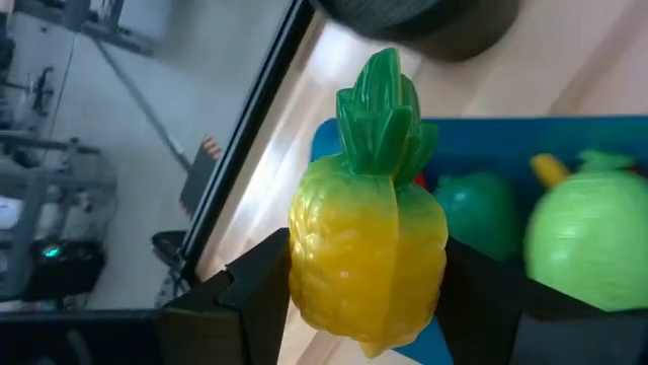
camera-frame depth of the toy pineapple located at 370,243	76 millimeters
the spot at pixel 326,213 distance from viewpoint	79 millimeters
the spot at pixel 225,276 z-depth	71 millimeters
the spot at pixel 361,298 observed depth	78 millimeters
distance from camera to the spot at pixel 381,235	76 millimeters
